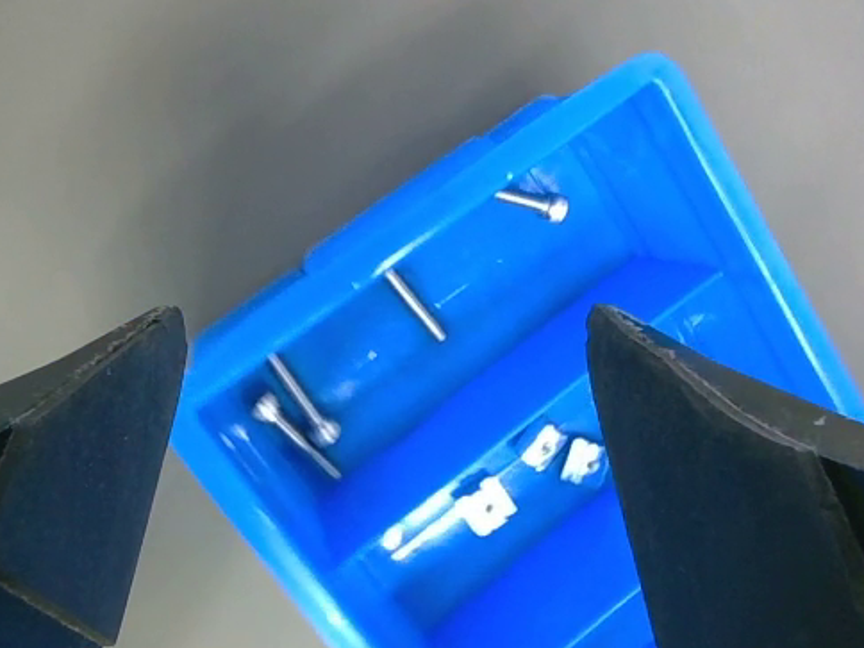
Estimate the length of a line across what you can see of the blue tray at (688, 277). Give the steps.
True span ~ 19.6 cm
Opposite edges: (287, 588), (778, 250)
Apparent span = sqrt((778 - 287)**2 + (588 - 250)**2) = 596 px
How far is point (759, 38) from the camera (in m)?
0.331
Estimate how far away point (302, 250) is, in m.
0.291
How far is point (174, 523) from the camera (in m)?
0.287
